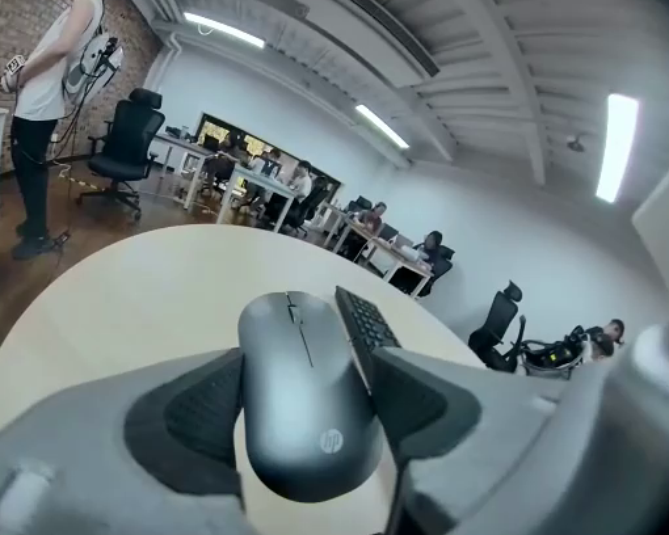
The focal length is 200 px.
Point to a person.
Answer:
[54,70]

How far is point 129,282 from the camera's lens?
173mm

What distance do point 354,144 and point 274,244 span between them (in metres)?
4.938

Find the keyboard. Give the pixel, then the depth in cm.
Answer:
(362, 325), 35.7 cm

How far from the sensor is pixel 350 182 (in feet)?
16.248

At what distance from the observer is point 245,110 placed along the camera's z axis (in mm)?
3082

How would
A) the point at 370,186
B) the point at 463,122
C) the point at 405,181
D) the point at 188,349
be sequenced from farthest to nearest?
the point at 370,186
the point at 405,181
the point at 463,122
the point at 188,349

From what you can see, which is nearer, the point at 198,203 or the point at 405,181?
the point at 198,203

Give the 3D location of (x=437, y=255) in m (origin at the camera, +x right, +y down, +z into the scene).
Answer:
(1.581, -0.177, 2.909)

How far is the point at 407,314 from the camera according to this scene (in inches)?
25.17

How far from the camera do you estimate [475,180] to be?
3.003m

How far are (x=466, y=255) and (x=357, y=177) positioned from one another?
329.4 centimetres

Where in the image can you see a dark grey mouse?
(307,397)

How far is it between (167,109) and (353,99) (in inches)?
151.13

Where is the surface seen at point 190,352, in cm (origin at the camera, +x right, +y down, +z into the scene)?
(-14.8, 9.2, 16.8)

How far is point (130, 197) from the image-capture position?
1.380 metres

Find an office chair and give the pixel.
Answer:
(126, 142)

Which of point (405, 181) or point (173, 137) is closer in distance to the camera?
point (173, 137)

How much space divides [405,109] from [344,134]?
1993 millimetres

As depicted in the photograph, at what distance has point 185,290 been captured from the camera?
0.228m

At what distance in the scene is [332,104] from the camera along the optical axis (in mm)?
3146
